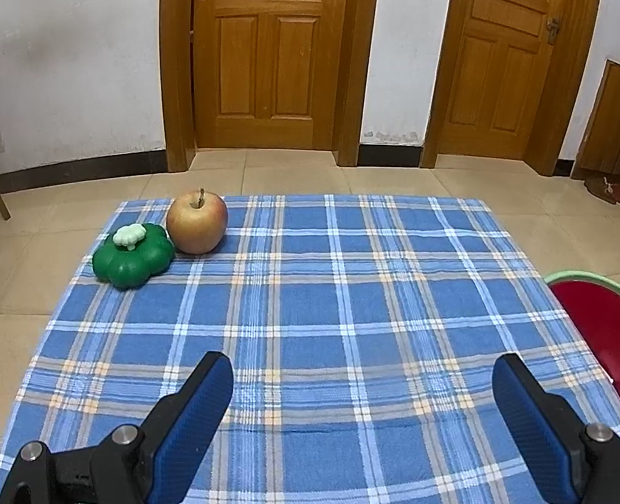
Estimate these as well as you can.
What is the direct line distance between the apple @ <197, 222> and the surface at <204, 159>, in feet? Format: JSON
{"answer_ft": 6}
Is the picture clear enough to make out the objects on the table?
Yes, the scene is evenly lit and the objects are reasonably sharp.
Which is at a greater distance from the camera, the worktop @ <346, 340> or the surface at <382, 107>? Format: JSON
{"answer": "surface at <382, 107>"}
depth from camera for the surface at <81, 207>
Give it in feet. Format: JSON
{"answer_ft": 5}
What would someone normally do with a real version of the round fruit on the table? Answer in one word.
Eat
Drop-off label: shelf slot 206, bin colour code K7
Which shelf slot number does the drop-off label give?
Shelf slot 206
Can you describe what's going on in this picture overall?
A table covered with a blue plaid cloth stands in a room with a tiled floor and wooden doors. A reddish-brown apple and a green pumpkin-shaped object sit together near the far left corner of the table. Two dark gripper fingers reach in from the bottom of the view.
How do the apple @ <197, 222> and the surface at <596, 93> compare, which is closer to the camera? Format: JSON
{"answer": "apple @ <197, 222>"}
